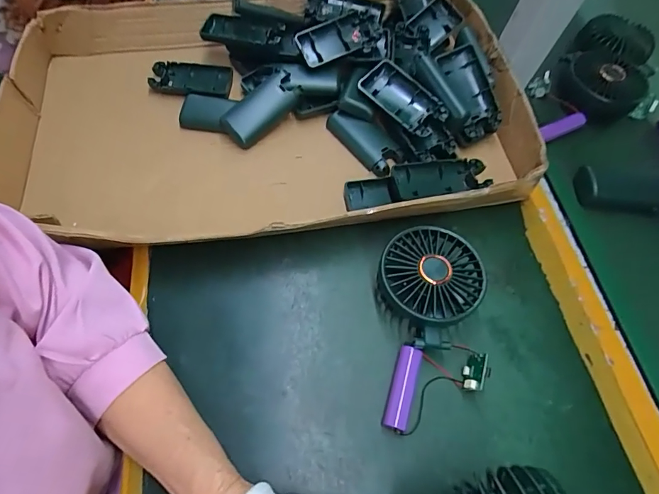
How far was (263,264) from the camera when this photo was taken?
0.401 metres

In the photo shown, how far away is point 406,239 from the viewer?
1.241ft

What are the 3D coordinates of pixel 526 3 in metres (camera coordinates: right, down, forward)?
(0.194, -0.241, 0.434)

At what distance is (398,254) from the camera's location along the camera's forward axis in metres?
0.371

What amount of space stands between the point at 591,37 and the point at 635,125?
124mm

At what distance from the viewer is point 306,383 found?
1.158 feet

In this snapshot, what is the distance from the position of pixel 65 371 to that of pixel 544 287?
0.406m

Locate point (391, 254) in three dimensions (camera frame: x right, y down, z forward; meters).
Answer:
(0.053, 0.006, 0.370)

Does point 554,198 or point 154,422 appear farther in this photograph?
point 554,198

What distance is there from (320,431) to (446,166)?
0.909 feet

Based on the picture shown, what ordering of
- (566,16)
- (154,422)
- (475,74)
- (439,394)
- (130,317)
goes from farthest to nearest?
(475,74) > (566,16) > (439,394) > (130,317) > (154,422)

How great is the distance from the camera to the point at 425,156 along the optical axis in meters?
0.437

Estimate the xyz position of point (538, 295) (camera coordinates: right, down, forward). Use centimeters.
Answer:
(19.3, 4.6, 40.8)

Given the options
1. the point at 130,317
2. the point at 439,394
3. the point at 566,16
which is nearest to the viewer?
the point at 130,317

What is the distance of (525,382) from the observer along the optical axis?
0.372m

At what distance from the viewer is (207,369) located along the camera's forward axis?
0.352m

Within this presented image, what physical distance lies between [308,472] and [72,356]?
19.2 centimetres

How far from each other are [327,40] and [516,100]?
8.44 inches

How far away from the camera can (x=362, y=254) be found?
0.408 metres

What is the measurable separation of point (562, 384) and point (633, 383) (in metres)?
0.063

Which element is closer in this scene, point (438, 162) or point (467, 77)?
point (438, 162)

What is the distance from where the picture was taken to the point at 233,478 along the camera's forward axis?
0.885ft
